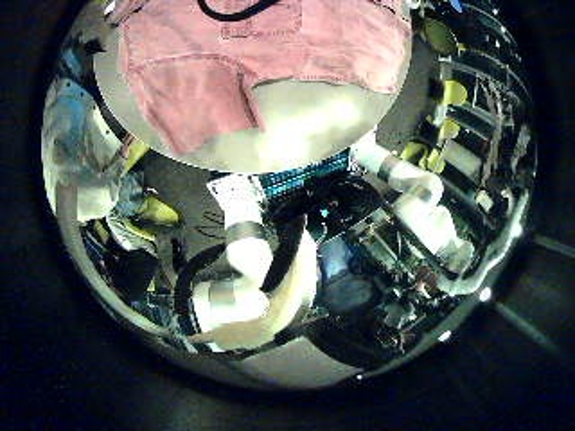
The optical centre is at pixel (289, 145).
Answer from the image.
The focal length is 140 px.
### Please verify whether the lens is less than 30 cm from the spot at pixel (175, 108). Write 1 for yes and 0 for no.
1

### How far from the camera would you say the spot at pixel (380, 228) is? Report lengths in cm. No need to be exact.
about 249 cm

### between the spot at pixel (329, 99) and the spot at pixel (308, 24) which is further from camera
the spot at pixel (329, 99)

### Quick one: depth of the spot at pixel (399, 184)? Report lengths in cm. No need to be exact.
about 30 cm

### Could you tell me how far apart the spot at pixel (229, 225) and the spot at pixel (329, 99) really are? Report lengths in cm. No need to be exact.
about 35 cm

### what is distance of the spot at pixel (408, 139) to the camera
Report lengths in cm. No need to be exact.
about 199 cm

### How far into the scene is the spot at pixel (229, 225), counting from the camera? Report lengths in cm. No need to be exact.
about 25 cm

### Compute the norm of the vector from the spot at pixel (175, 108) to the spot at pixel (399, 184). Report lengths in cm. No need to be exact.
about 53 cm

